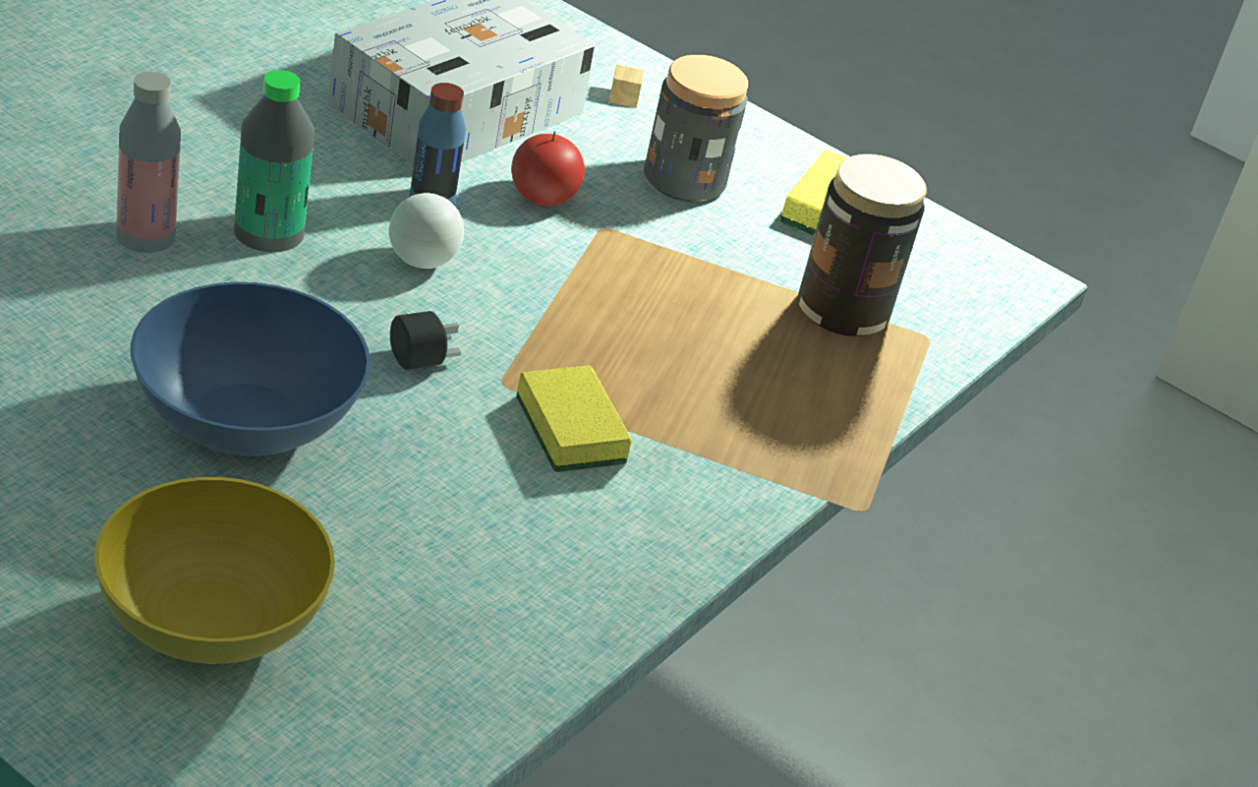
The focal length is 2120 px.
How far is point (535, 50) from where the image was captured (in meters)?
2.069

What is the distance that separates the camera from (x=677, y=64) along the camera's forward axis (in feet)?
6.612

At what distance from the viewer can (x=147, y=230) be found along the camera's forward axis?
182.6 centimetres

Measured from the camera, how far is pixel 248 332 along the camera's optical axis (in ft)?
5.688

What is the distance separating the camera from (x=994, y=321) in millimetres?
1990

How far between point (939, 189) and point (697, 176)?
144.8 centimetres

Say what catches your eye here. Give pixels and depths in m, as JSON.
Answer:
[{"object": "charger", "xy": [422, 339], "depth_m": 1.757}, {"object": "bottle", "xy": [274, 167], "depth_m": 1.817}]

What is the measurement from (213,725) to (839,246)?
2.393 ft

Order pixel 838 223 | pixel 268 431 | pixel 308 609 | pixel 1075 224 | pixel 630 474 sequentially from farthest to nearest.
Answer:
pixel 1075 224
pixel 838 223
pixel 630 474
pixel 268 431
pixel 308 609

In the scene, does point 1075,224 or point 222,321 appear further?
point 1075,224

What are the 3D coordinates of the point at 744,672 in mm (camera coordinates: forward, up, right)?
(2485, -327, 136)

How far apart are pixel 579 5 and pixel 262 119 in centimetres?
193.3

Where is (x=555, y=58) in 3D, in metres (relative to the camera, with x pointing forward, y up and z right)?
(2.065, 0.327, -0.071)

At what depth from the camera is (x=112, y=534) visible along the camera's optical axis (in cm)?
149.9

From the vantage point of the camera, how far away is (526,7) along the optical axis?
7.000ft

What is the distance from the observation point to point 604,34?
2283 millimetres

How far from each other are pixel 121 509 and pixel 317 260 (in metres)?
0.431

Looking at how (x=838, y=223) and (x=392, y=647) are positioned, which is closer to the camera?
(x=392, y=647)
